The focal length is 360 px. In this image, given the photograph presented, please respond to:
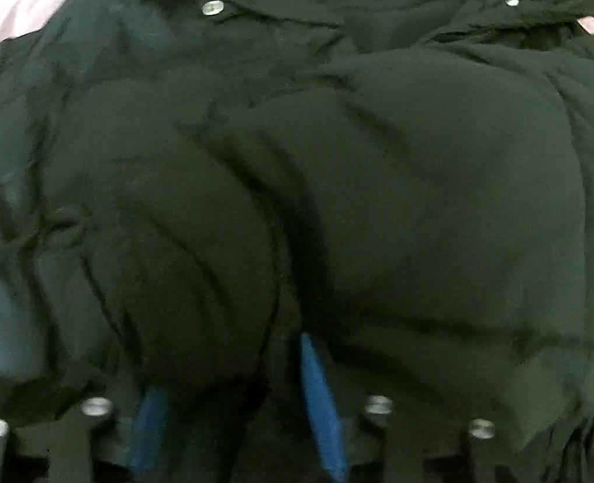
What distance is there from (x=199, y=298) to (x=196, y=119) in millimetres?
95

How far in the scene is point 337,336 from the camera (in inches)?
4.65

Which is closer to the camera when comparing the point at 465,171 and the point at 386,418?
the point at 386,418

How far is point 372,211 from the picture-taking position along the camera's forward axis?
11.6 centimetres

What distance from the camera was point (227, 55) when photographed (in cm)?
17.5

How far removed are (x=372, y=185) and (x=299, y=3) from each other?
0.139 m

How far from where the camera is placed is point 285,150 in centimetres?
12.1

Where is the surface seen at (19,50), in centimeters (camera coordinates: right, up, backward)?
(-20.3, 15.0, -18.3)

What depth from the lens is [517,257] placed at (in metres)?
0.106

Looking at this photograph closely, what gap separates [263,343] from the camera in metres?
0.114

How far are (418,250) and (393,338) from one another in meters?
0.030

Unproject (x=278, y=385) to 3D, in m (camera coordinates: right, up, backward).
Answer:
(-0.005, -0.048, -0.113)

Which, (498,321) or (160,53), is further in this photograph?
(160,53)

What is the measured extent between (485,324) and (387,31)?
163mm

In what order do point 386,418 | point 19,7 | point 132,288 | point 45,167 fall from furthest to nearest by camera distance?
point 19,7 → point 45,167 → point 132,288 → point 386,418

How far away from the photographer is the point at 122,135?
0.527 feet

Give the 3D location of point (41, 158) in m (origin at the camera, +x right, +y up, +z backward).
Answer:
(-0.141, 0.048, -0.161)

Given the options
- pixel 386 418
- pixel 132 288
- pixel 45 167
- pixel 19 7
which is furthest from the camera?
pixel 19 7

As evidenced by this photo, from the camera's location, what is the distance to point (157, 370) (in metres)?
0.103

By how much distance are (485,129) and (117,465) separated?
143mm

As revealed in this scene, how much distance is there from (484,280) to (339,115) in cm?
7.5

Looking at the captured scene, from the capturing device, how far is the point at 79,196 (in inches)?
6.01

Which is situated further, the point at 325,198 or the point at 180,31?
the point at 180,31
